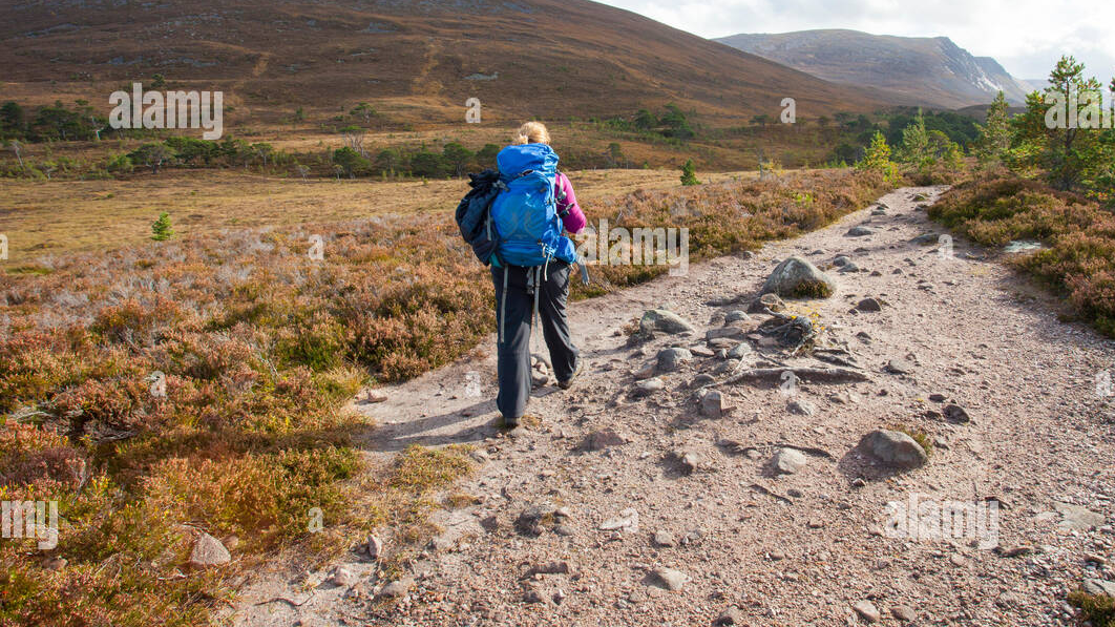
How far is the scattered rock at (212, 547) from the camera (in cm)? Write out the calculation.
Edges: (188, 557), (231, 557)
True size ≈ 29.4 cm
Size in the image = 231 - 188 = 43 px
Focal length ≈ 560 px
Distance = focal length × true size / size in the image = 560 × 29.4 / 43 = 382.9 cm
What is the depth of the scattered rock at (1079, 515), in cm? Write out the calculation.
Edges: (1055, 510), (1105, 518)
True size ≈ 37.6 cm
Size in the image = √((1105 - 1055)² + (518 - 510)²) = 51 px
Distance = focal length × true size / size in the image = 560 × 37.6 / 51 = 412.9 cm
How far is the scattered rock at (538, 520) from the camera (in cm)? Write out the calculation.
Edges: (518, 534), (551, 505)
True size ≈ 34.3 cm
Size in the image = √((551 - 518)² + (534 - 505)²) = 44 px
Distance = focal length × true size / size in the image = 560 × 34.3 / 44 = 436.5 cm
